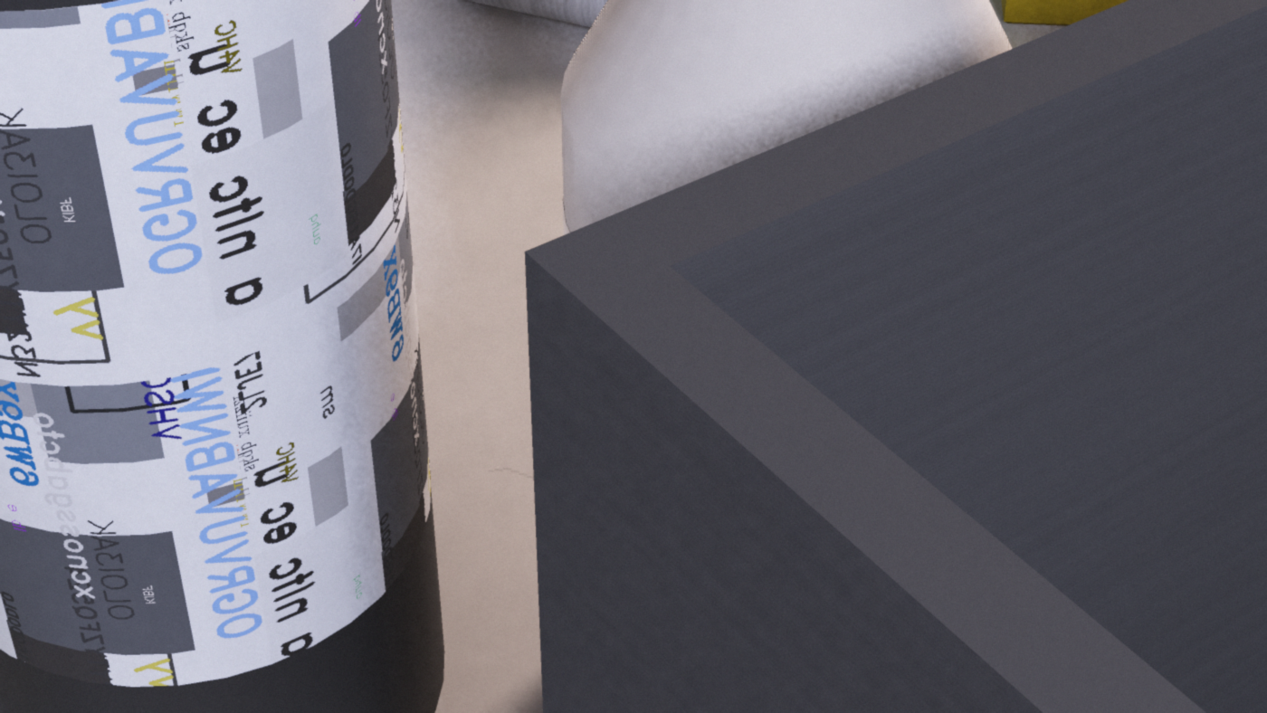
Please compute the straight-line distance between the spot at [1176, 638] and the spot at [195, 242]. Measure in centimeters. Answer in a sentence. I'd say 12.8cm.
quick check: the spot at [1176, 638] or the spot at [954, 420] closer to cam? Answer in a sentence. The spot at [954, 420] sits closer.
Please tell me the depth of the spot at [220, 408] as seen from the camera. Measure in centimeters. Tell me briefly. About 26.8cm from the camera.
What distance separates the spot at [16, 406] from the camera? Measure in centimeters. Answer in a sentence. It's roughly 26.4cm from the lens.
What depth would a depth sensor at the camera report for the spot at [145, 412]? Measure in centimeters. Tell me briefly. About 26.5cm from the camera.
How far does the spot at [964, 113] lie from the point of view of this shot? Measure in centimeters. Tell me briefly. Estimated at 17.5cm.
